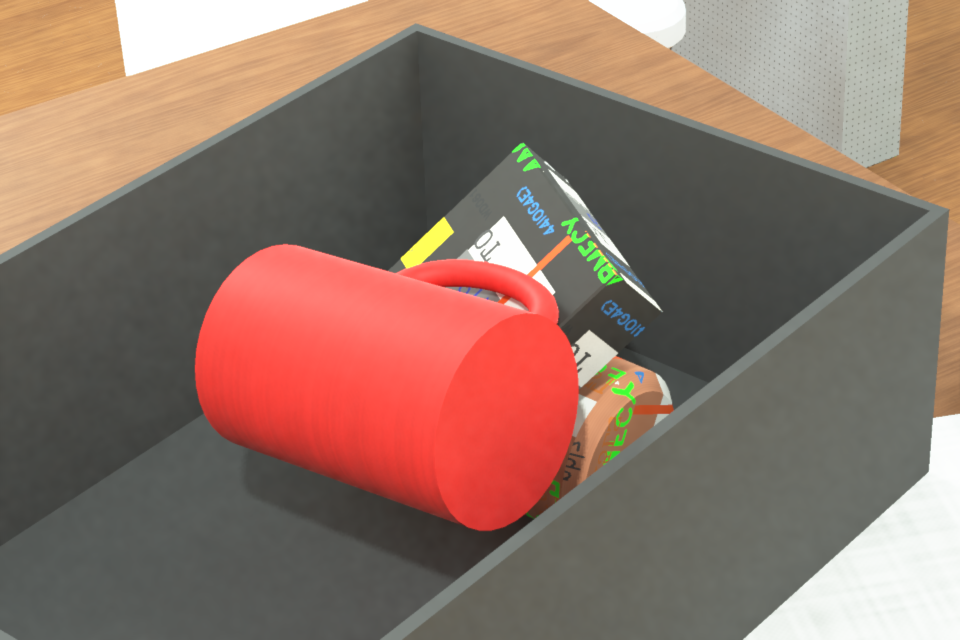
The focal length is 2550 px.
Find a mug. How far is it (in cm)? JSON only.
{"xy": [394, 379], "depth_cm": 82.3}
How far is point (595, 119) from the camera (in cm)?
103.0
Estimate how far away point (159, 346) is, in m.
1.014
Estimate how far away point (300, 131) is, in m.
1.038
